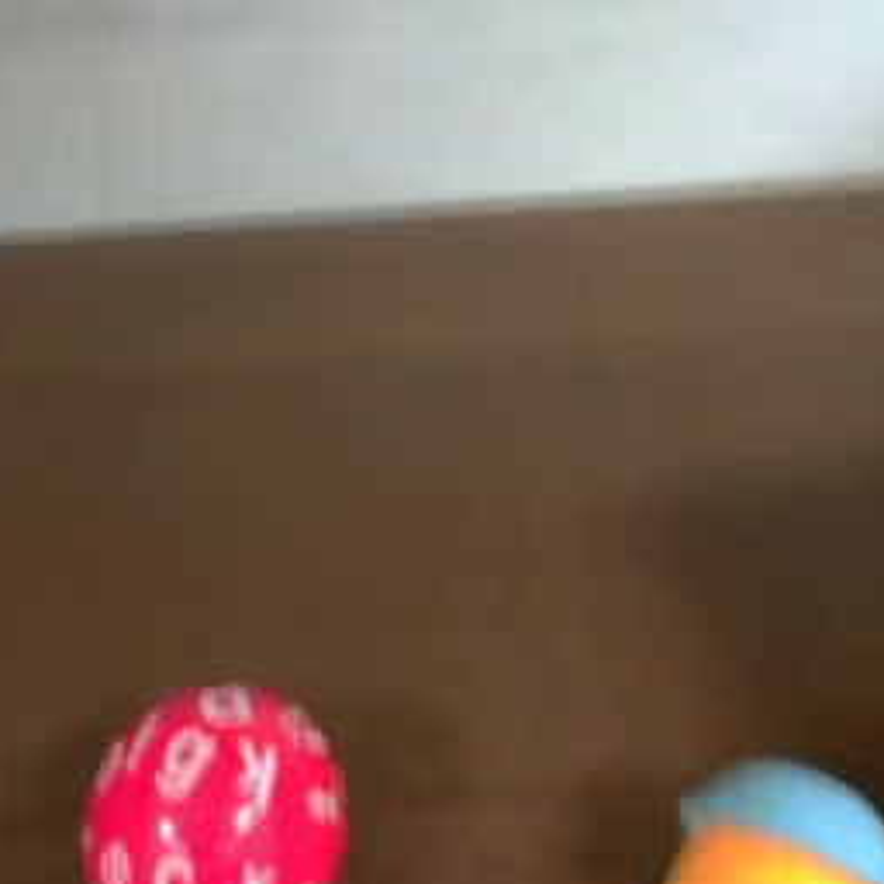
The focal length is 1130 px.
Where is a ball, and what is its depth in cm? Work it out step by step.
Location: (215, 806)
Opposite edges: (84, 811), (347, 811)
Apparent size = 347 - 84 = 263 px
Physical size ≈ 6.0 cm
Depth = focal length * physical size / apparent size = 1130 * 6.0 / 263 = 25.8 cm
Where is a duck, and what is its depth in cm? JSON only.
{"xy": [792, 854], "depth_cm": 23.7}
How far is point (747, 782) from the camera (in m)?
0.260
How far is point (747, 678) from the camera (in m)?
0.336
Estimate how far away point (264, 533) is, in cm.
41.1
